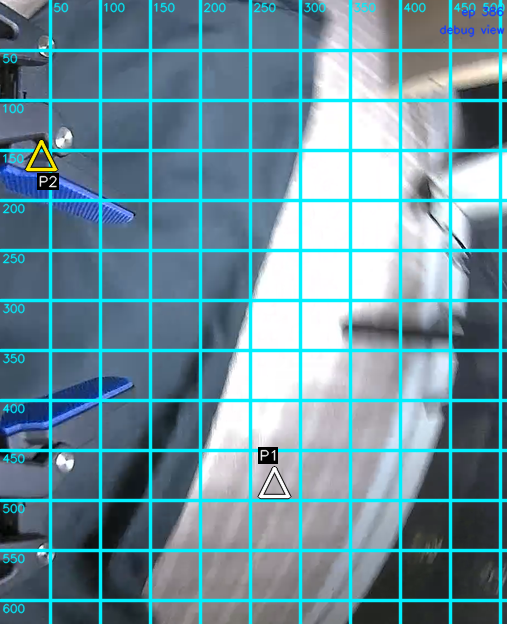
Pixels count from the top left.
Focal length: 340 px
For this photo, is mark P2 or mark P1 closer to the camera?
mark P2
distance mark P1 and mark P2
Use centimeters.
25.3
